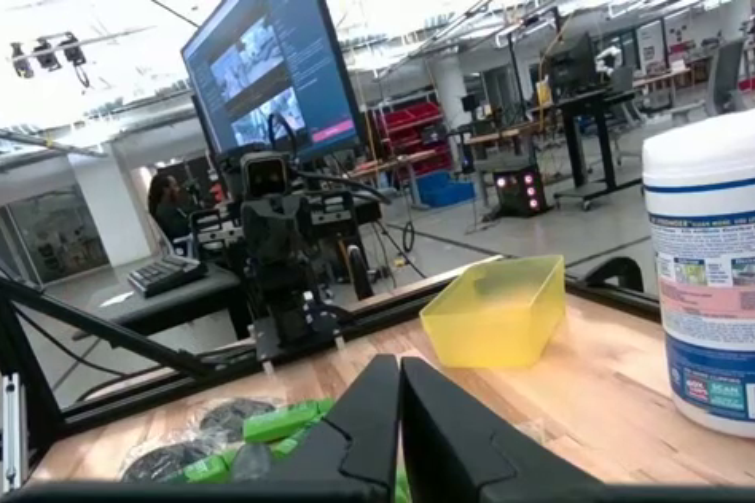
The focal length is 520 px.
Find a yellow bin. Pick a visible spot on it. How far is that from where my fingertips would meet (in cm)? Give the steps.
Where the fingertips would meet: pixel (397, 378), depth ≈ 10.9 cm
Yellow bin: pixel (492, 317), depth ≈ 54.0 cm
Ahead = object depth − fingertip depth = 54.0 − 10.9 = 43.1 cm
Right of the fingertips ≈ 14.2 cm
Down from the fingertips ≈ 1.0 cm
Distance = √(ahead² + right² + down²) = √(43.1² + 14.2² + 1.0²) = 45.4 cm
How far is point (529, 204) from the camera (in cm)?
504.5
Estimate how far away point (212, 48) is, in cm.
145.8
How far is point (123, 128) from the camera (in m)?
5.192
